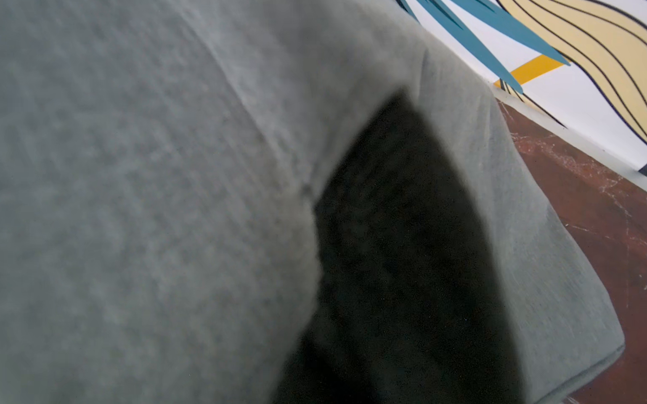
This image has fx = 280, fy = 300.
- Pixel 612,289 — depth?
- I'd estimate 232 millimeters.
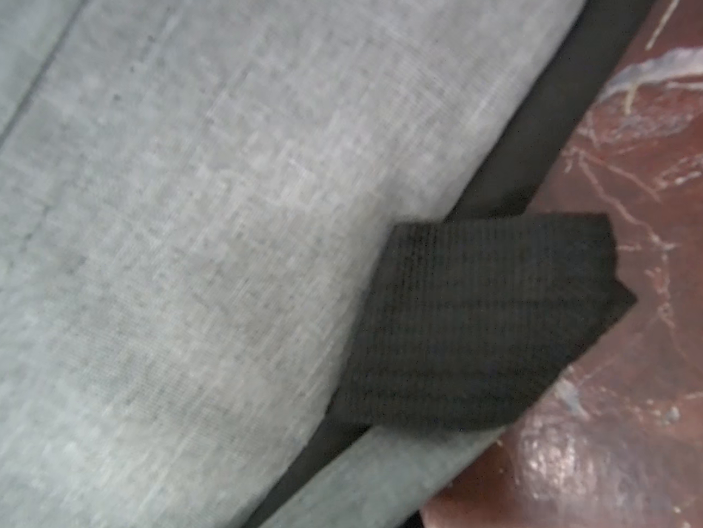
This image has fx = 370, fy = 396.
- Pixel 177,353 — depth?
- I'd estimate 76 millimeters.
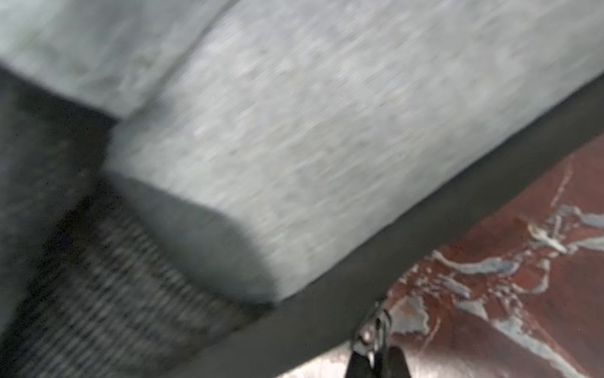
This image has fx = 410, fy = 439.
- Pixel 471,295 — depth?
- I'd estimate 103 millimeters.
